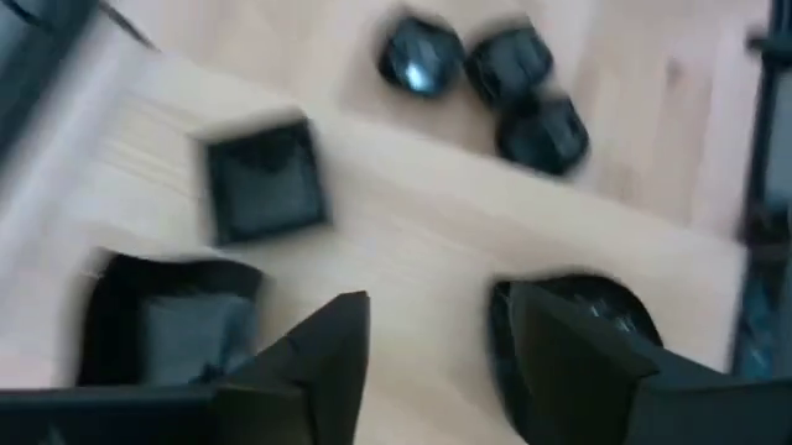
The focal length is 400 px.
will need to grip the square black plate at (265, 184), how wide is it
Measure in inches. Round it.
2
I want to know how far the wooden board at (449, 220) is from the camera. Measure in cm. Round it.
24
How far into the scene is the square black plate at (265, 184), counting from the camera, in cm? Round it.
22
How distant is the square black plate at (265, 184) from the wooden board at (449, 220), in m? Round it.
0.11
